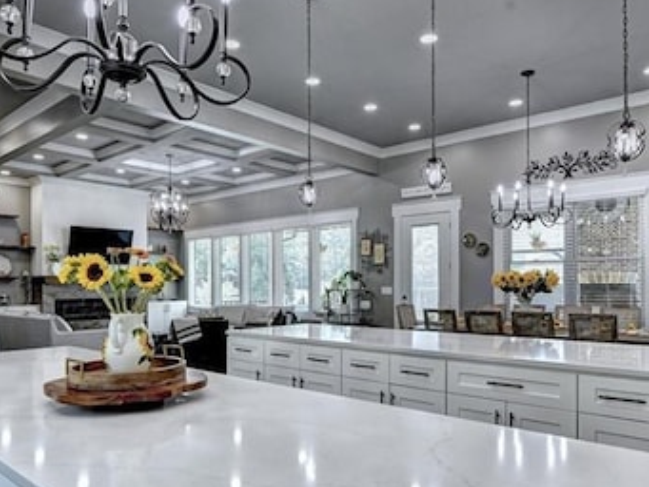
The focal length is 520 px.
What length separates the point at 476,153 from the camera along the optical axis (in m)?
7.50

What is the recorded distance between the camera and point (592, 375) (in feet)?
7.36

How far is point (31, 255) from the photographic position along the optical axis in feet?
31.2

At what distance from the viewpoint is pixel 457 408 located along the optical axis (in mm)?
2604

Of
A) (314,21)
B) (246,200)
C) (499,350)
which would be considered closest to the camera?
(499,350)

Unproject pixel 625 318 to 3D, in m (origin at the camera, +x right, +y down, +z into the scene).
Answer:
(3.13, 0.80, 5.45)

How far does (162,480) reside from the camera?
1.01 m

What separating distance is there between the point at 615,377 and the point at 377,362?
48.0 inches

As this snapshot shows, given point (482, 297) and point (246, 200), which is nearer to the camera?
point (482, 297)

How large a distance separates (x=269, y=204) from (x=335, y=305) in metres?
2.68

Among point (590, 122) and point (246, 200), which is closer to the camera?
point (590, 122)

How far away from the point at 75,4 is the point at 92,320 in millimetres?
6903

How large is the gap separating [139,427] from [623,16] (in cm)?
477

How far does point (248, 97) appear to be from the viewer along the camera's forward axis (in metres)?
6.24

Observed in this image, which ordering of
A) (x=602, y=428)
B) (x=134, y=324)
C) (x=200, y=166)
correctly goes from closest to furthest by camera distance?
(x=134, y=324)
(x=602, y=428)
(x=200, y=166)

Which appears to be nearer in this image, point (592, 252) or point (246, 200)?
point (592, 252)

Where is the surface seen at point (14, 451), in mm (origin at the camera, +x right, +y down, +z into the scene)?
(-727, 489, 1166)

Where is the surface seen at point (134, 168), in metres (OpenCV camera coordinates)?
(-3.34, -1.28, 9.22)

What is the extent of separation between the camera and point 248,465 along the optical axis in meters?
1.10

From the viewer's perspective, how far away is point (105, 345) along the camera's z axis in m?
1.70

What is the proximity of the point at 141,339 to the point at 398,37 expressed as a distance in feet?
13.0

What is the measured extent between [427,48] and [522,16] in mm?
884

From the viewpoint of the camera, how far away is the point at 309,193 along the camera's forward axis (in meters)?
4.87
